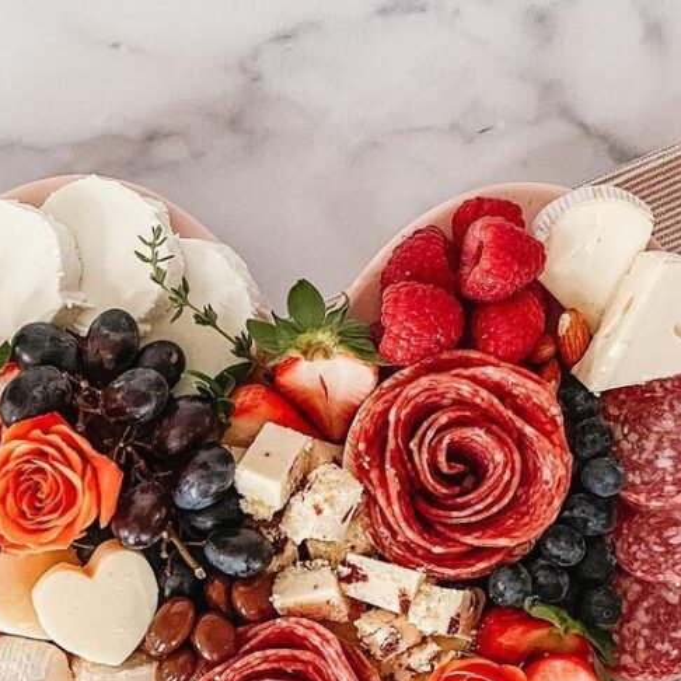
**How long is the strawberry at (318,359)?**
45mm

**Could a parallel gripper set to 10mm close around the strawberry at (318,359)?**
No

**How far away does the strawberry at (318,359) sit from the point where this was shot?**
492mm

